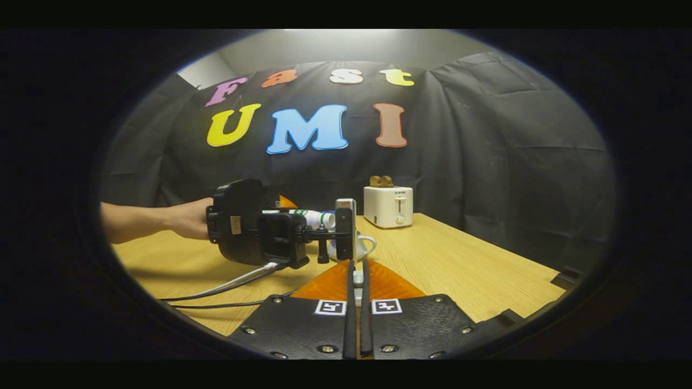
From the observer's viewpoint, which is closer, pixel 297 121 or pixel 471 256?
pixel 471 256

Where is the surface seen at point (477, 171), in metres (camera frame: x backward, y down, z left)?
(-0.523, -0.183, -0.585)

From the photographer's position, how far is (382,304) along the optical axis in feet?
0.22

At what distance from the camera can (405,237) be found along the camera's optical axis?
17.16 inches

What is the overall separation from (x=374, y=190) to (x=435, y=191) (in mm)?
361

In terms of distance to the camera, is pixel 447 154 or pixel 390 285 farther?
pixel 447 154

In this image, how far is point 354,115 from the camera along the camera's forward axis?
63.1cm

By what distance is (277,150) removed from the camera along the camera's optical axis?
638 millimetres

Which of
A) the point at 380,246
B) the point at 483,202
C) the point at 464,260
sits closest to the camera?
the point at 464,260

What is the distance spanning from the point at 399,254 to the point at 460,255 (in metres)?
0.15

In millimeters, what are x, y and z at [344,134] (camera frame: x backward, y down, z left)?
(-647, -361, 8)

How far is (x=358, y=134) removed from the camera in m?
0.65

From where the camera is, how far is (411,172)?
27.72 inches

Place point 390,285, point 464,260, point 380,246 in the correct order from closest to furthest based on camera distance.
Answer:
1. point 390,285
2. point 464,260
3. point 380,246

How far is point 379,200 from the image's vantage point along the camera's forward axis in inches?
20.72

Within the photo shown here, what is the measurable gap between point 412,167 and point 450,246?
487 millimetres

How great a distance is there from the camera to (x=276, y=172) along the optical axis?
65.7 centimetres

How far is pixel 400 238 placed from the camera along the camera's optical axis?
0.43 m

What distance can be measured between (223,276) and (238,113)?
2.931 ft

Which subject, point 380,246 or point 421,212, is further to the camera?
point 421,212

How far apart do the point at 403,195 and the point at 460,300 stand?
1.379 feet

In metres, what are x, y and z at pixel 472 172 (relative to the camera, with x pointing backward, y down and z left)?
(-0.546, -0.179, -0.569)

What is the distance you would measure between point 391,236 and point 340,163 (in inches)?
16.00
